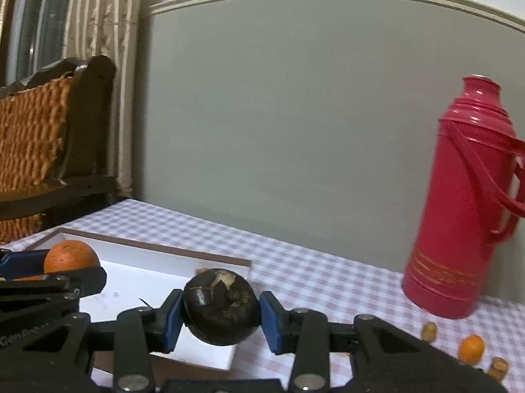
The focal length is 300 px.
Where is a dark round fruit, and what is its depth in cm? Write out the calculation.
Location: (221, 311)
Endpoints: (221, 268), (221, 345)
Size in pixels = 345 - 268 = 77 px
True size ≈ 3.6 cm
Distance = focal length × true size / size in pixels = 300 × 3.6 / 77 = 14.0 cm
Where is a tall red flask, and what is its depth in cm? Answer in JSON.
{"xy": [471, 213], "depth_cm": 30.9}
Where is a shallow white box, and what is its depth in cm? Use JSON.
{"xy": [141, 270], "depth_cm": 44.4}
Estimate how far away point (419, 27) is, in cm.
37.6
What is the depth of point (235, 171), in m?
0.666
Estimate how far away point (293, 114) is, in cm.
56.4
